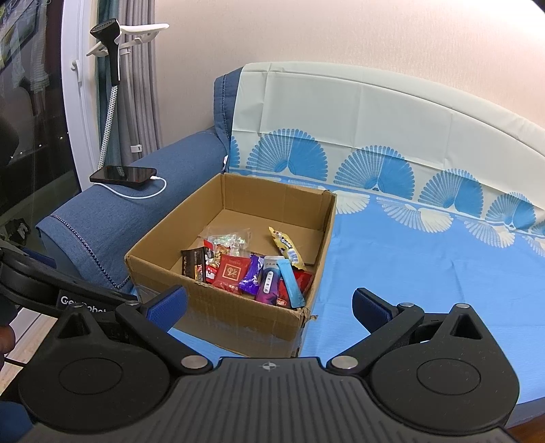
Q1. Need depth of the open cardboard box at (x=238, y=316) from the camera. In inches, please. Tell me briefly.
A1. The open cardboard box at (x=238, y=316) has a depth from the camera of 12.2in.

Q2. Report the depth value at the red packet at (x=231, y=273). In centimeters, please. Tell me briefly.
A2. The red packet at (x=231, y=273) sits 43.3cm from the camera.

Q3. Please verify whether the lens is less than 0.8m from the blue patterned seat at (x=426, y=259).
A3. Yes.

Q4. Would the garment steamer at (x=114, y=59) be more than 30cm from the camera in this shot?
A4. Yes.

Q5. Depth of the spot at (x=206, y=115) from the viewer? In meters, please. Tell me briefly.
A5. The range from the camera to the spot at (x=206, y=115) is 1.021m.

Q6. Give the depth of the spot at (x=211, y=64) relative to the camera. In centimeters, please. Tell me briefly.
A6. The camera sees the spot at (x=211, y=64) at a depth of 88.0cm.

